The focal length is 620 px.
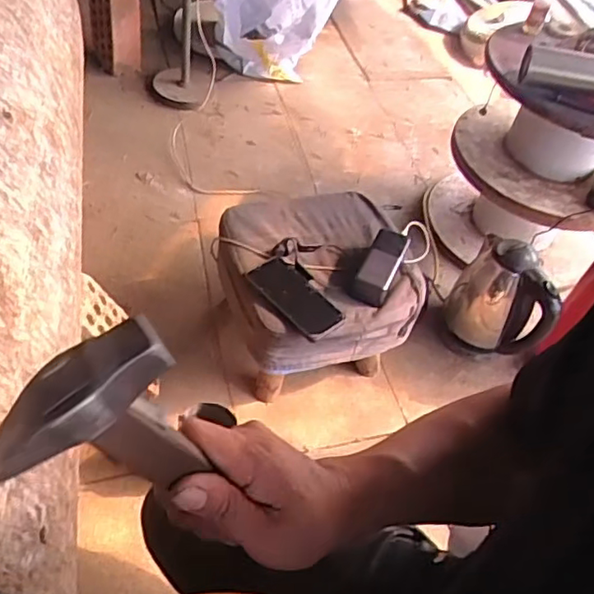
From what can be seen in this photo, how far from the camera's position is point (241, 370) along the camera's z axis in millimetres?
1074

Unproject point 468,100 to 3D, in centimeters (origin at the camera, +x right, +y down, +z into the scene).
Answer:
(49.6, -56.7, 179.2)

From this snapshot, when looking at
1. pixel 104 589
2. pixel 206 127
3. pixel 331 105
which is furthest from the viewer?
pixel 331 105

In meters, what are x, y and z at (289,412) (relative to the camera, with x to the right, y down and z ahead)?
(-0.013, 0.196, 1.053)

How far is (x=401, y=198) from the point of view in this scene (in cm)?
148.4

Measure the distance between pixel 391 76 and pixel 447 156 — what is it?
41.0 centimetres

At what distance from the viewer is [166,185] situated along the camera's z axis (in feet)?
4.448

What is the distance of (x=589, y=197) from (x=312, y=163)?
0.629 m

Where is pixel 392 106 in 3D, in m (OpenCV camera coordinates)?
(0.263, -0.528, 1.718)

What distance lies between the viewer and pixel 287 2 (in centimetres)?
165.8

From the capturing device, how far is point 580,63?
3.447 feet

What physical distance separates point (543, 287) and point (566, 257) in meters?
0.406

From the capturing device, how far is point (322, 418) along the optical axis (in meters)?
1.055

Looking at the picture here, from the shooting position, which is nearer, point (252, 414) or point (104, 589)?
point (104, 589)

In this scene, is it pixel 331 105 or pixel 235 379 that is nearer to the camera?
pixel 235 379

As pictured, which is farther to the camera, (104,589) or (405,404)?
(405,404)

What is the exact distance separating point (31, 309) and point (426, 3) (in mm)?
2024

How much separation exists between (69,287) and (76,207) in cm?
13.4

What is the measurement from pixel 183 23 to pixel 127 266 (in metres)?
0.839

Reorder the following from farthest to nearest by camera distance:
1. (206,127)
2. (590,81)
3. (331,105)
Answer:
(331,105)
(206,127)
(590,81)

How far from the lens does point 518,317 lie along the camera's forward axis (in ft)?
3.601

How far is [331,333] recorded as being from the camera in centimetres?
90.4

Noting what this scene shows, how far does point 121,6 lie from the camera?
144.6 cm
